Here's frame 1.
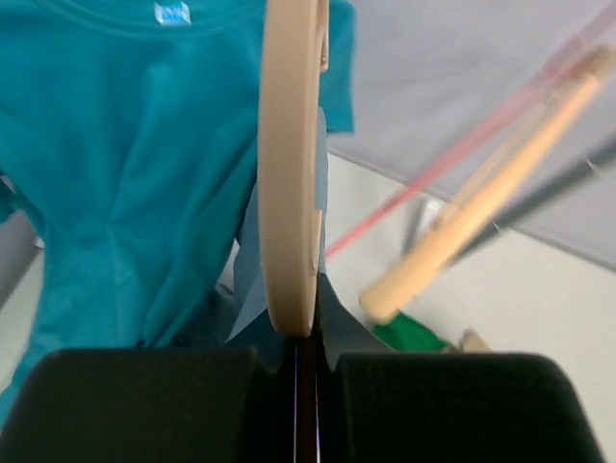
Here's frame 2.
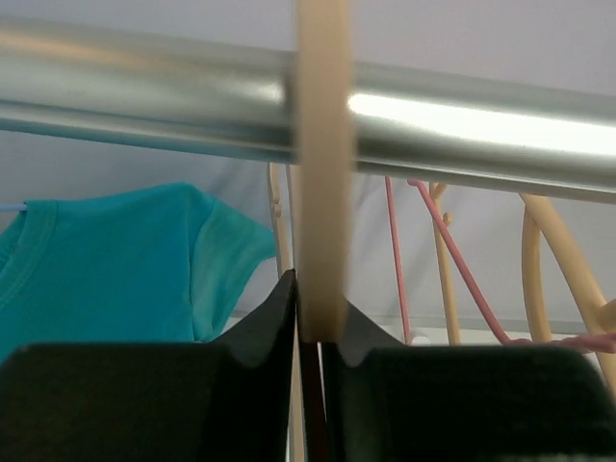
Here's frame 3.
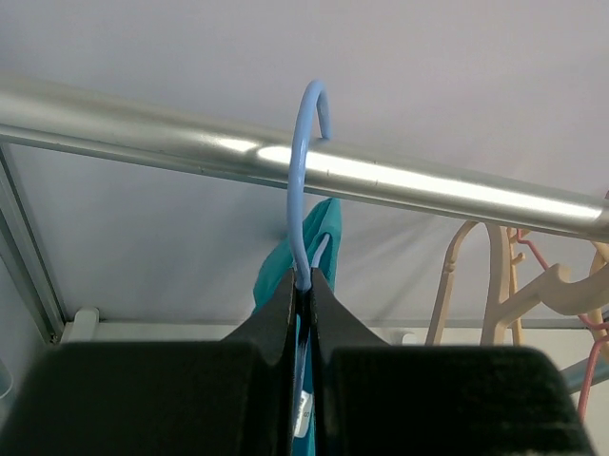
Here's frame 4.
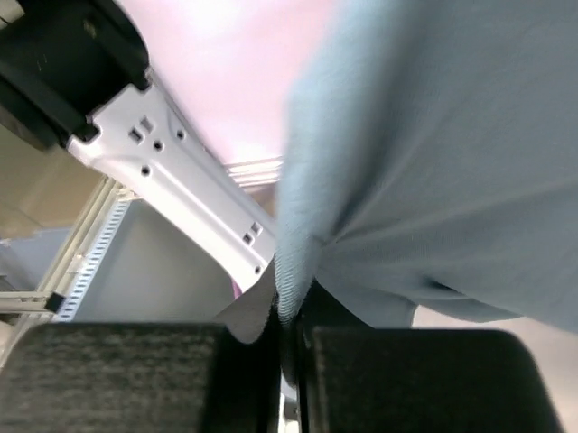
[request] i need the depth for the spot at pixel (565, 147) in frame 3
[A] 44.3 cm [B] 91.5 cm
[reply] [A] 44.3 cm
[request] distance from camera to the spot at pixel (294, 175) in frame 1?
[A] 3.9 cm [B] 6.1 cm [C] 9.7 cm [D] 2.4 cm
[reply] [B] 6.1 cm
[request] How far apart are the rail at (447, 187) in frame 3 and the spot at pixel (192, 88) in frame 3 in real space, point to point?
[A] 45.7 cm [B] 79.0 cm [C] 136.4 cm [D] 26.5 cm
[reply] [D] 26.5 cm
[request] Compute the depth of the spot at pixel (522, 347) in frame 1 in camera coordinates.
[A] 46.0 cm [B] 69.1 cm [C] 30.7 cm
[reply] [B] 69.1 cm
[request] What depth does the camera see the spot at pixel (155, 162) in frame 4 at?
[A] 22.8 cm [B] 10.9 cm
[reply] [A] 22.8 cm
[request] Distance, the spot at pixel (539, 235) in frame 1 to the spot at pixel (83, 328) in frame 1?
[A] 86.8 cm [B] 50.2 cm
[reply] [A] 86.8 cm
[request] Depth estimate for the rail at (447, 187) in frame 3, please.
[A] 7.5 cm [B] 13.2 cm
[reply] [B] 13.2 cm
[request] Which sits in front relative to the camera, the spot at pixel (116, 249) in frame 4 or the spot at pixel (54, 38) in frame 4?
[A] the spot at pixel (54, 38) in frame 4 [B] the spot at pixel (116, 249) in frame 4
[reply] [A] the spot at pixel (54, 38) in frame 4
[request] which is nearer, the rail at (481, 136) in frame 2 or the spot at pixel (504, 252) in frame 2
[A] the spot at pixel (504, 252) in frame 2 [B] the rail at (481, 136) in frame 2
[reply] [B] the rail at (481, 136) in frame 2
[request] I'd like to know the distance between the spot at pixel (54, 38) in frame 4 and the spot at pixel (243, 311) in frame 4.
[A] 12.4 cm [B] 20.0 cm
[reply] [B] 20.0 cm
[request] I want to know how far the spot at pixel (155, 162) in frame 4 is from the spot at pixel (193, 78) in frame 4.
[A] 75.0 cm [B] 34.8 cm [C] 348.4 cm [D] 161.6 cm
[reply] [B] 34.8 cm
